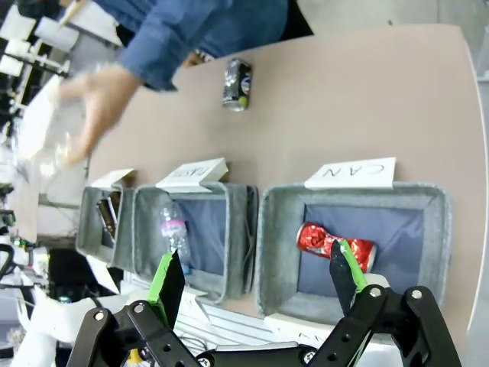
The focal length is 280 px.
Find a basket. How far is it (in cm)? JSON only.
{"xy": [271, 253], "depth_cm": 45.9}
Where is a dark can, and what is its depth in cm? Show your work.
Position in the image: (238, 85)
Edge pixels: (224, 83), (251, 86)
Size in the image = √((251 - 224)² + (86 - 83)²) = 27 px
Real size ≈ 6.0 cm
Depth = focal length · real size / size in the image = 280 · 6.0 / 27 = 62.2 cm
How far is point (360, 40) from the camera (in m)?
0.48
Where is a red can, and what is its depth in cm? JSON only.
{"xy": [314, 238], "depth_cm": 42.8}
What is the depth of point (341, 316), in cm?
41.2
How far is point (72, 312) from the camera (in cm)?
60.3
